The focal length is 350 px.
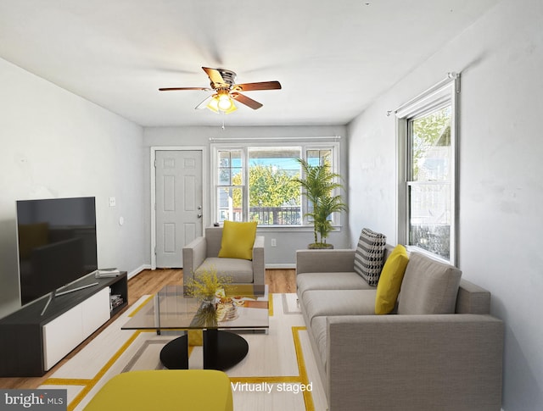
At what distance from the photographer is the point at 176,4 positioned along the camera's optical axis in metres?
2.01

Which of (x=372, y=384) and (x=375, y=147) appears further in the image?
(x=375, y=147)

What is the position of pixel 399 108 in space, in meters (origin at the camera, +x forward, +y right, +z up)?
(3.39, 1.22, 0.93)

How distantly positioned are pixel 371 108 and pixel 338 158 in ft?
4.68

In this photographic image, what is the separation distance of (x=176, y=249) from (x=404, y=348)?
4.62 meters

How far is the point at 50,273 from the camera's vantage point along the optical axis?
284cm

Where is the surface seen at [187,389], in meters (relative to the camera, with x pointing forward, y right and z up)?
(1.55, -0.36, -0.80)

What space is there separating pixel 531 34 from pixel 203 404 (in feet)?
7.49

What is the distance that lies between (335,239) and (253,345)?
3.25 m

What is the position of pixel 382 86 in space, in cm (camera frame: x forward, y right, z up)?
(365, 114, 123)

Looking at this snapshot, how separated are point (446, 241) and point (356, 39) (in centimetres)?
167

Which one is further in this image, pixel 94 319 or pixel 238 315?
pixel 94 319

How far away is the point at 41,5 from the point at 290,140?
410cm

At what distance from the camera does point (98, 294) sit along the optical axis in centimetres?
323

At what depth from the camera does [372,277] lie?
308cm

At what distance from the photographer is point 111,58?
9.18 ft

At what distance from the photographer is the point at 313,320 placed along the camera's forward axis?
7.97ft

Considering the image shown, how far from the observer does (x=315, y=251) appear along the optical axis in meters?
3.63

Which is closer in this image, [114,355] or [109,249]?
[114,355]

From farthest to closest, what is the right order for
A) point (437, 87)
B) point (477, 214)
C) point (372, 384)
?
point (437, 87) → point (477, 214) → point (372, 384)

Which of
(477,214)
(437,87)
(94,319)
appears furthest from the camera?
(94,319)

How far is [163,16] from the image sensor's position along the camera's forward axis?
214 cm

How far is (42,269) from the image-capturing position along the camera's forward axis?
9.03 ft
